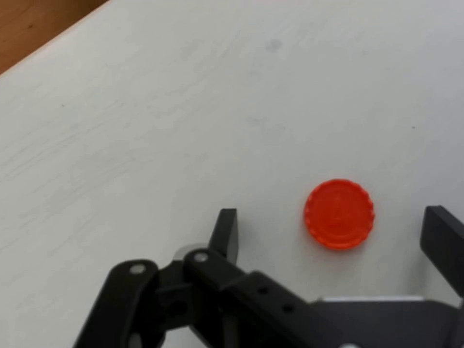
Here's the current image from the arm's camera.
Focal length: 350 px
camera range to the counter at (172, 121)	16 cm.
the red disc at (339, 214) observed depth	16 cm.
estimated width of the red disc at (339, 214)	3 cm.
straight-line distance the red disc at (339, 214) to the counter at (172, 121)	9 cm.
